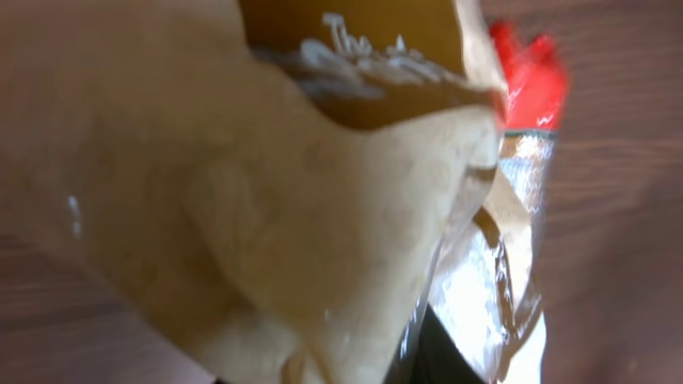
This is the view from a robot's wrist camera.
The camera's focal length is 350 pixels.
Q: Please report the distance between the lens and point 605,337. Give it in centimeters. Leave out the unit.
A: 40.4
Q: Please report the distance between the lens and point 605,64. Give it in centimeters. Leave out the unit.
A: 29.2
Q: Please report the distance between the lens and point 647,187. Give it in centimeters. Leave out the unit.
A: 35.6
Q: Please report the distance between the lens and point 584,160. Give it in centimeters. Leave out the unit.
A: 31.4
Q: Please report the distance between the lens and point 597,237. Give it in centimeters. Leave out the unit.
A: 34.9
Q: Please report the distance between the lens and point 614,226. Give it in centimeters. Leave out the unit.
A: 35.4
Q: Is it more than 20cm from the camera to point 641,303?
A: yes
